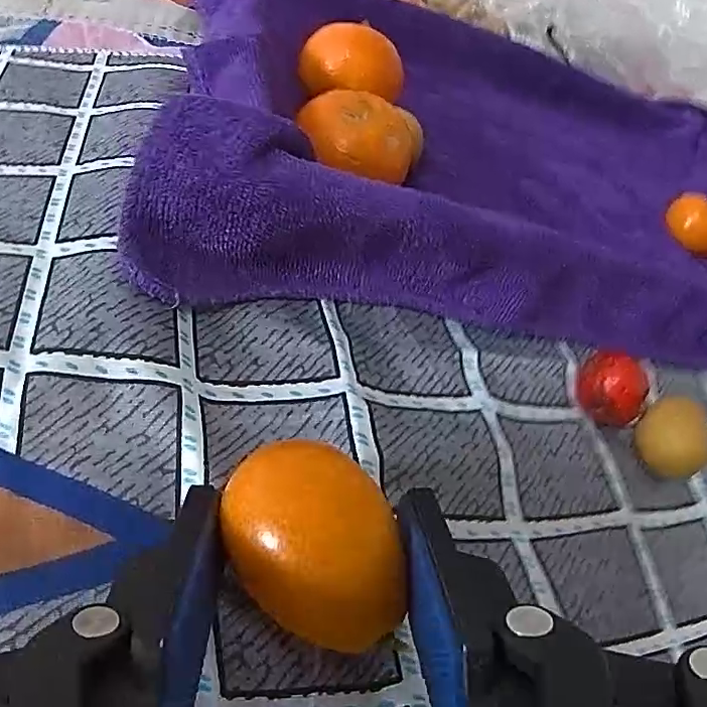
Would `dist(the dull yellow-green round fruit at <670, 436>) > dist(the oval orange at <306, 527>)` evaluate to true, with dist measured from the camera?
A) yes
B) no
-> A) yes
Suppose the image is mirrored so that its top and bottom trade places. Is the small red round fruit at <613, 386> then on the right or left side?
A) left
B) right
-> B) right
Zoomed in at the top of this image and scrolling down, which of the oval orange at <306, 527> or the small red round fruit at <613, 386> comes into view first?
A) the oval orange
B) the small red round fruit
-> B) the small red round fruit
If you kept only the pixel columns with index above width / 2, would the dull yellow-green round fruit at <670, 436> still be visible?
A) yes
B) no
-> A) yes
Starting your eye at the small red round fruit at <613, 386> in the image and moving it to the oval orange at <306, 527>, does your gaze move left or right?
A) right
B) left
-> B) left
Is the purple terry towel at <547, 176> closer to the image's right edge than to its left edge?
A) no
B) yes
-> B) yes
